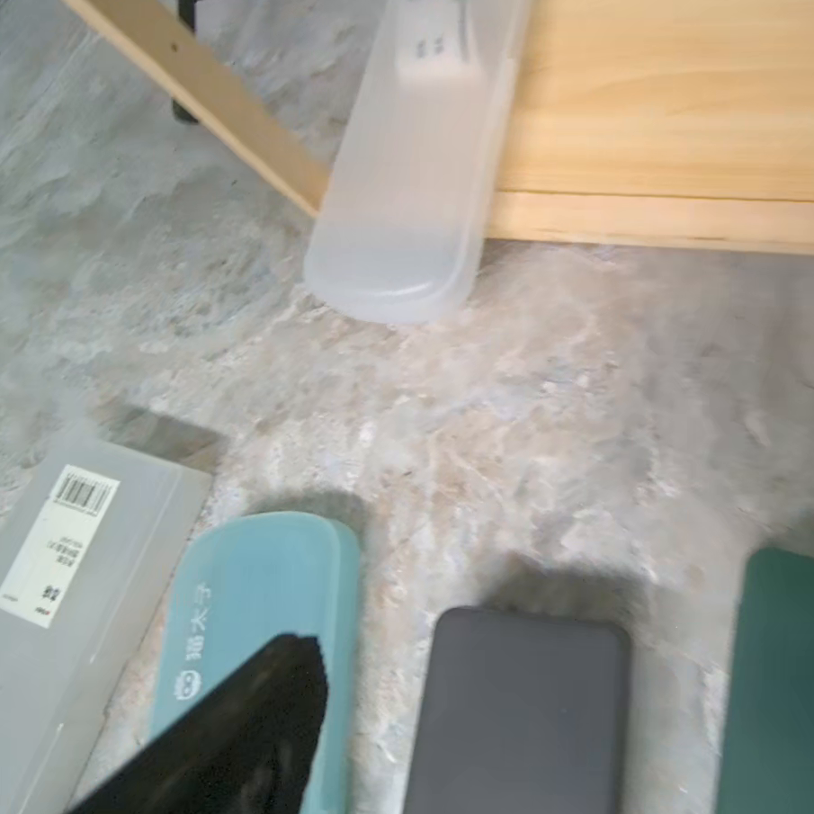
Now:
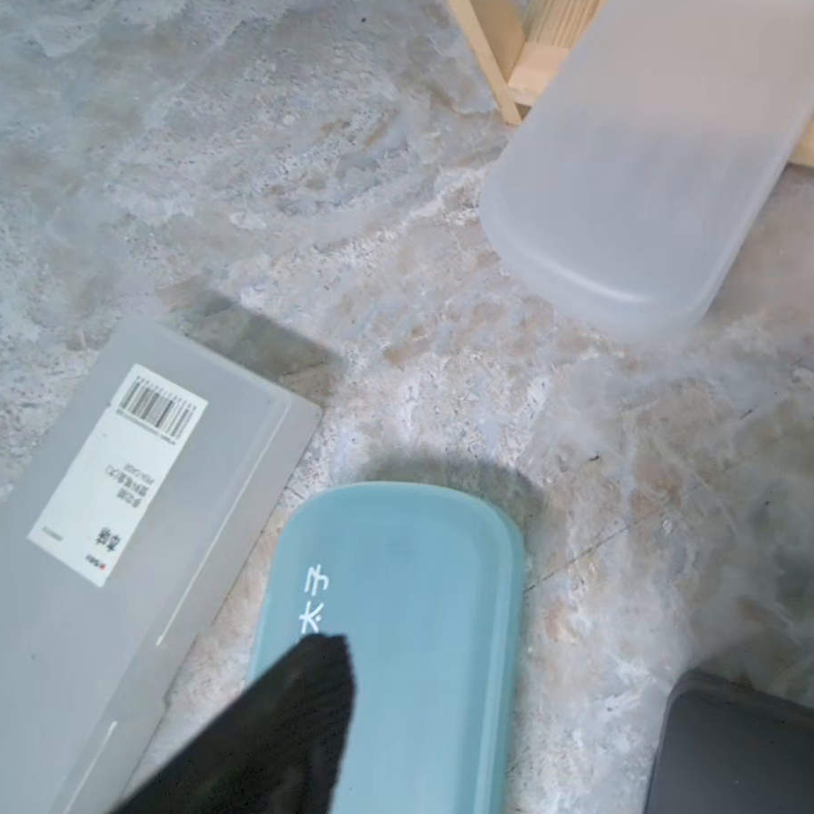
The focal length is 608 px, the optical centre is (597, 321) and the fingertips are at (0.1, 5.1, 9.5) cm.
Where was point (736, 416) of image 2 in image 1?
[503, 424]
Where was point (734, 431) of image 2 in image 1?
[502, 435]
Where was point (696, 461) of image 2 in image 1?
[477, 461]
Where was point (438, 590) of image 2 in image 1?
[292, 585]
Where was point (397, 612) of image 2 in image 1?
[266, 608]
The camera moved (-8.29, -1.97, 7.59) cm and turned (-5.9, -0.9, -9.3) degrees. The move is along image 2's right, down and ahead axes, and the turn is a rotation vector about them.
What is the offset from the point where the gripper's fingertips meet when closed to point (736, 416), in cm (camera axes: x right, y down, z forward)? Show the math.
Same point in image 1: (503, 424)
Lens distortion: small
Corrected for the turn = (503, 424) rotated by (5.9, 0.9, 9.3) degrees = (504, 345)
Disparity in x = 504 − 736 = -232 px
Pixels from centre = 504 − 597 = -93 px
Depth = (focal length × move right − pixels from centre × move ahead) / disparity = (608 × (-8.29) − (-93) × 7.59) / (-232) = (-5040.32 − (-705.87)) / (-232) = -4334.45 / (-232) = 18.7 cm
Right of the camera ≈ 4.3 cm
Down from the camera ≈ 2.7 cm
From the fingertips = (right, down, depth) − fingertips = (4.3, 2.7, 18.7) − (0.1, 5.1, 9.5) = (4.2, -2.4, 9.2) cm
Between the fingers? no
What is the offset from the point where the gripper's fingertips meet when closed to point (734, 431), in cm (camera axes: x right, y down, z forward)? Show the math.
Same point in image 1: (502, 435)
Lens distortion: small
Corrected for the turn = (502, 435) rotated by (5.9, 0.9, 9.3) degrees = (501, 356)
Disparity in x = 501 − 734 = -233 px
Pixels from centre = 501 − 597 = -96 px
Depth = (focal length × move right − pixels from centre × move ahead) / disparity = (608 × (-8.29) − (-96) × 7.59) / (-233) = (-5040.32 − (-728.64)) / (-233) = -4311.68 / (-233) = 18.5 cm
Right of the camera ≈ 4.2 cm
Down from the camera ≈ 3.1 cm
From the fingertips = (right, down, depth) − fingertips = (4.2, 3.1, 18.5) − (0.1, 5.1, 9.5) = (4.1, -2.0, 9.0) cm
Between the fingers? no
